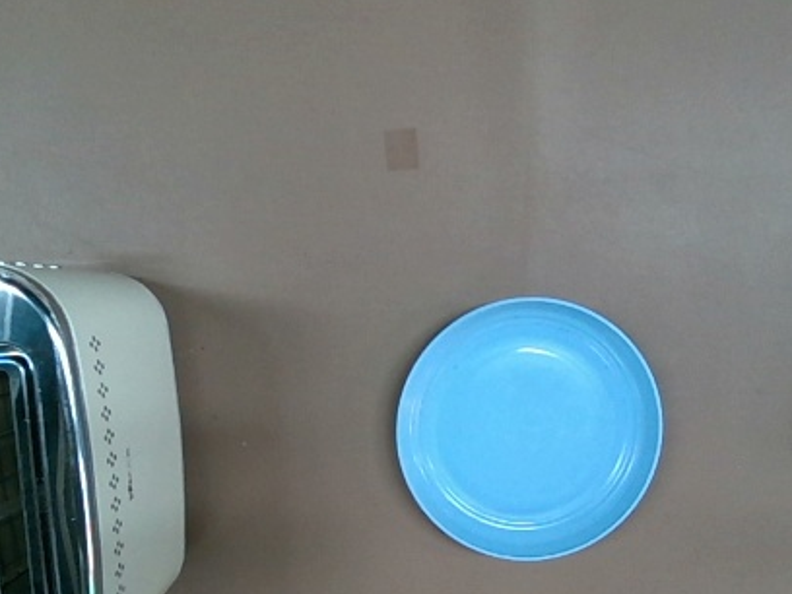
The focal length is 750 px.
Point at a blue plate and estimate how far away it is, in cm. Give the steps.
Position in the image: (530, 410)
Edges: (435, 523), (623, 335)
Apparent size = √((623 − 435)² + (523 − 335)²) = 266 px
Real size ≈ 19.8 cm
Depth = focal length × real size ÷ apparent size = 750 × 19.8 ÷ 266 = 55.8 cm
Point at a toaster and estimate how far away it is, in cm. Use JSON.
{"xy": [30, 371], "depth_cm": 38.7}
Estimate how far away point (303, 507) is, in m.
0.582
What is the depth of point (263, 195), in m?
0.553
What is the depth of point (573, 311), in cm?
55.2
